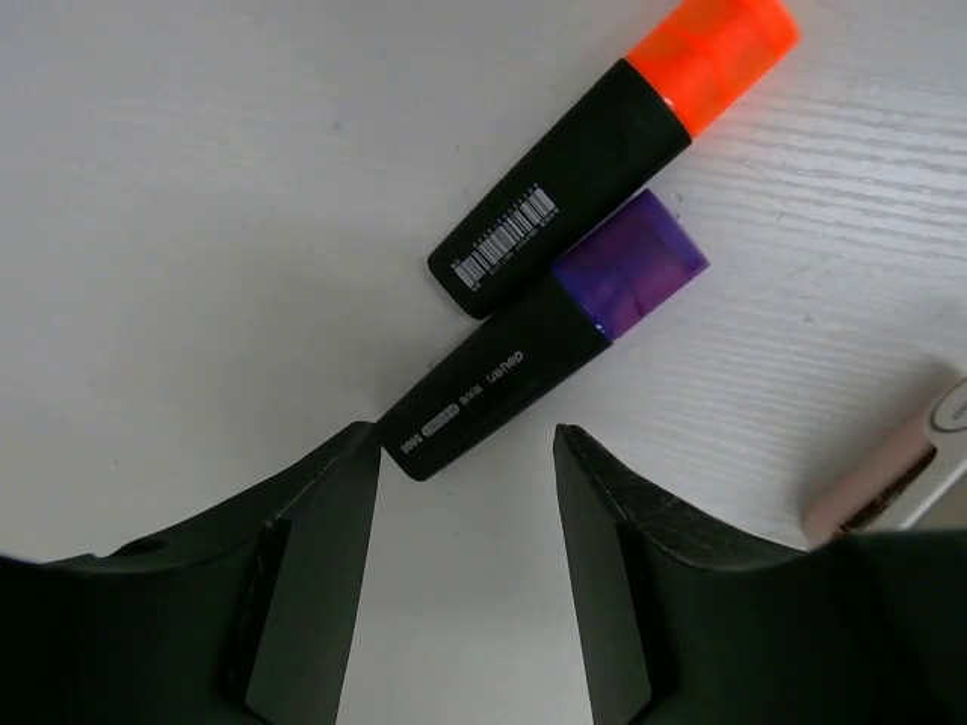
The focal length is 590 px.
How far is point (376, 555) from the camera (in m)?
0.201
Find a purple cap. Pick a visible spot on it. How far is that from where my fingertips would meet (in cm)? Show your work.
Where the fingertips would meet: pixel (464, 435), depth: about 14.9 cm
Purple cap: pixel (639, 257), depth: about 14.8 cm
Forward = object depth - fingertip depth = 14.8 - 14.9 = -0.1 cm
Right of the fingertips: about 4.4 cm
Down from the fingertips: about -4.5 cm
Distance = sqrt(forward^2 + right^2 + down^2) = sqrt((-0.1)^2 + 4.4^2 + (-4.5)^2) = 6.3 cm
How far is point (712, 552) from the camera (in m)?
0.068
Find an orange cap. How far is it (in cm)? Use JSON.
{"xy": [713, 46], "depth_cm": 13.6}
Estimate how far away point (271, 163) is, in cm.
18.1
